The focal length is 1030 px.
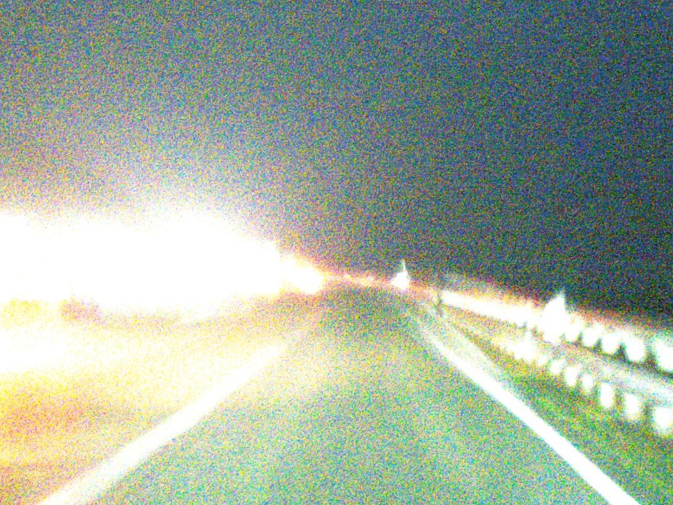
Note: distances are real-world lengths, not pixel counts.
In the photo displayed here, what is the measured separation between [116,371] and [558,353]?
6.81 m

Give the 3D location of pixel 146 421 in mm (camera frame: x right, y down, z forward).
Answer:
(-1908, 1615, 10371)

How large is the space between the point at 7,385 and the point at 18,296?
1164cm

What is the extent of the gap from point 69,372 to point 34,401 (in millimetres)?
3402

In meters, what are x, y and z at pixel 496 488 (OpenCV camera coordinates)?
(1.19, 1.66, 7.61)

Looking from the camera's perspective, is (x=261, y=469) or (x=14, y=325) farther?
(x=14, y=325)

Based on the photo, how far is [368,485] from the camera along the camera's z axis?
760 centimetres

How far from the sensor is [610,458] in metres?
9.15

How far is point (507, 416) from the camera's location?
1150 centimetres

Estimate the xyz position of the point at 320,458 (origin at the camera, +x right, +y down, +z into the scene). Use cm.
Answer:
(-13, 162, 848)

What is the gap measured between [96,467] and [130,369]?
26.1 feet

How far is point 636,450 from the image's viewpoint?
31.6 ft

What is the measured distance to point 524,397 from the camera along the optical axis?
13.2 m

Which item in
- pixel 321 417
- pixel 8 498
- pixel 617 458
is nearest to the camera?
pixel 8 498

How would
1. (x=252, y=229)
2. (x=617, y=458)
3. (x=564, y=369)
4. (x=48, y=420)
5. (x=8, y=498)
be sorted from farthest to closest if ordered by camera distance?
(x=252, y=229) > (x=564, y=369) > (x=48, y=420) > (x=617, y=458) > (x=8, y=498)

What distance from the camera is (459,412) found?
1193 centimetres

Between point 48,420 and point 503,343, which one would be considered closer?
point 48,420

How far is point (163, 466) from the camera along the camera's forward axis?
8.06 meters

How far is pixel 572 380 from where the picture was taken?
633 inches

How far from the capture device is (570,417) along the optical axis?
39.5 ft

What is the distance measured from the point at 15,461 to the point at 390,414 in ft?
15.0

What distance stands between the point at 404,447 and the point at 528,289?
7469 mm

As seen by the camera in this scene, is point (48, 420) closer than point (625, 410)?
Yes
